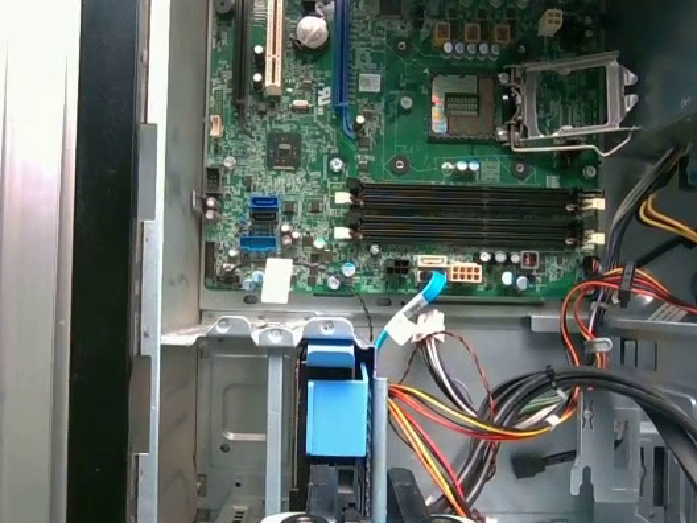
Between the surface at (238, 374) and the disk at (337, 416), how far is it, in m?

About 0.166 metres apart.

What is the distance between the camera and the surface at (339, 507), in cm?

17.8 centimetres from the camera.

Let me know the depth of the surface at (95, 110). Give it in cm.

Roughly 16.5 centimetres from the viewpoint.

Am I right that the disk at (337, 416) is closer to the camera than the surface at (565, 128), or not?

yes

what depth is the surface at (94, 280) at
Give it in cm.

Close to 16.1 centimetres.

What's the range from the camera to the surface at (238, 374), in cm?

Approximately 32.9 centimetres.

